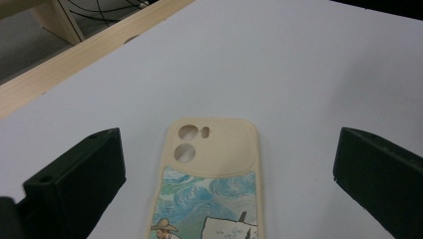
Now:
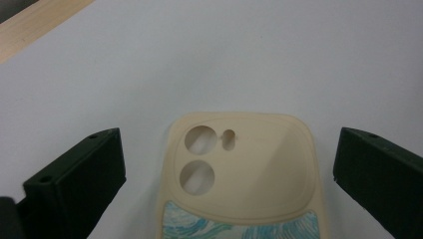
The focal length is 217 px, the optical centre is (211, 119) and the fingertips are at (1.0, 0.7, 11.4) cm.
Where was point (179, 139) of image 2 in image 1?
[174, 132]
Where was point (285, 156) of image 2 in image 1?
[240, 142]
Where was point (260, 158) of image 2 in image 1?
[225, 143]
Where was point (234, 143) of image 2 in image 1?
[209, 134]
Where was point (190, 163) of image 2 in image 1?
[180, 145]
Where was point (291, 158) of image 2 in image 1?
[243, 143]
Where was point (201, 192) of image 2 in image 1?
[186, 161]
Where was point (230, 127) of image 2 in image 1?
[207, 125]
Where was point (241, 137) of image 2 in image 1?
[213, 131]
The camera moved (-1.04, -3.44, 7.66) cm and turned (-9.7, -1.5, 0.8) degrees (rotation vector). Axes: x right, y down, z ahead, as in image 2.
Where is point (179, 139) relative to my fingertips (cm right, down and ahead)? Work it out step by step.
Match in image 1: (174, 132)
Lens distortion: small
With the camera's turn undone = (174, 132) rotated by (9.7, 1.5, -0.8) degrees = (180, 96)
Parallax in y = 96 − 139 = -43 px
Pixels from centre = 96 − 119 = -23 px
Depth = (focal length × move down − pixels from centre × move ahead) ÷ parallax = (217 × (-3.44) − (-23) × 7.66) ÷ (-43) = (-746.48 − (-176.18)) ÷ (-43) = -570.3 ÷ (-43) = 13.3 cm
Right of the camera = (x − centre x) × depth ÷ focal length = (179 − 211) × 13.3 ÷ 217 = -2.0 cm
Down from the camera = (y − centre y) × depth ÷ focal length = (139 − 119) × 13.3 ÷ 217 = 1.2 cm
From the fingertips = (right, down, depth) − fingertips = (-2.0, 1.2, 13.3) − (1.0, 0.7, 11.4) = (-3.0, 0.5, 1.9) cm
Between the fingers? no
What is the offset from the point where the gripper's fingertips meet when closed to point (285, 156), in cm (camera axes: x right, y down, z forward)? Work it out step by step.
Match in image 1: (240, 142)
Lens distortion: small
With the camera's turn undone = (240, 142) rotated by (9.7, 1.5, -0.8) degrees = (246, 105)
Parallax in y = 105 − 156 = -51 px
Pixels from centre = 105 − 119 = -14 px
Depth = (focal length × move down − pixels from centre × move ahead) ÷ parallax = (217 × (-3.44) − (-14) × 7.66) ÷ (-51) = (-746.48 − (-107.24)) ÷ (-51) = -639.24 ÷ (-51) = 12.5 cm
Right of the camera = (x − centre x) × depth ÷ focal length = (285 − 211) × 12.5 ÷ 217 = 4.3 cm
Down from the camera = (y − centre y) × depth ÷ focal length = (156 − 119) × 12.5 ÷ 217 = 2.1 cm
From the fingertips = (right, down, depth) − fingertips = (4.3, 2.1, 12.5) − (1.0, 0.7, 11.4) = (3.3, 1.4, 1.1) cm
Between the fingers? maybe
